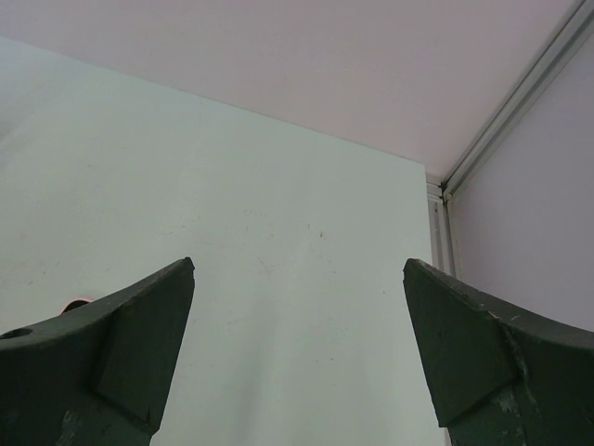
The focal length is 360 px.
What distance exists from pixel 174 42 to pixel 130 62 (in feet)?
0.317

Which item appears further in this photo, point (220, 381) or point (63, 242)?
point (63, 242)

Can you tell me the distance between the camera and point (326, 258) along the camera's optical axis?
493mm

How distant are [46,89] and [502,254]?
736 mm

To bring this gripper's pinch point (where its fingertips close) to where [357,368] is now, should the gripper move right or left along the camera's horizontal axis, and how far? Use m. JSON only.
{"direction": "right", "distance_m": 0.065}

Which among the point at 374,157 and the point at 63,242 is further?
the point at 374,157

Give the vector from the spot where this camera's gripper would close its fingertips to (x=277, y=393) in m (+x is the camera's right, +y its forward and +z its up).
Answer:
(-0.023, 0.225, -0.157)

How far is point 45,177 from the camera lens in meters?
0.472

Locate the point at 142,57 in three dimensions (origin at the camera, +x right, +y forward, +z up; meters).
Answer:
(-0.267, 0.604, 0.283)

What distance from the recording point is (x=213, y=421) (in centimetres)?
34.6

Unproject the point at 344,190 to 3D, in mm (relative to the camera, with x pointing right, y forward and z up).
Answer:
(70, 582, 57)

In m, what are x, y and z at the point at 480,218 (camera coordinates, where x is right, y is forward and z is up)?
(0.288, 0.580, 0.011)

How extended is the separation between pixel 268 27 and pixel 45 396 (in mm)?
576

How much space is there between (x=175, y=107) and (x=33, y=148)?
0.217 meters

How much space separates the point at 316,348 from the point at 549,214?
1.075ft

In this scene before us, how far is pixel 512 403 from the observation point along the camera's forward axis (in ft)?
0.241

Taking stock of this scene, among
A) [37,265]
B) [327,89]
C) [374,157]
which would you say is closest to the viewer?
[37,265]

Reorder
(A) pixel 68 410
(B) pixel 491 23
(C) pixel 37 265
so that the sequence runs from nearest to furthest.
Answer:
1. (A) pixel 68 410
2. (C) pixel 37 265
3. (B) pixel 491 23

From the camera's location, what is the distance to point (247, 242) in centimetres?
48.1

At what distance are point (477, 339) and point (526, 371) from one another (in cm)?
1.9

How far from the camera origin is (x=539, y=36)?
0.493 meters

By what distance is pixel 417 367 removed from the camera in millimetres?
426

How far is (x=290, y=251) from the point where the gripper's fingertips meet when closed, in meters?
0.339

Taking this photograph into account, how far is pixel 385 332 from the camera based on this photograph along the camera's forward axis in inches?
17.53

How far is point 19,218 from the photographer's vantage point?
42.9cm

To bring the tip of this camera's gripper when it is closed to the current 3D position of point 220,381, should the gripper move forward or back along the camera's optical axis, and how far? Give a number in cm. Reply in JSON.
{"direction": "forward", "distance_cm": 22.0}

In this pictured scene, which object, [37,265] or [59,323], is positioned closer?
[59,323]
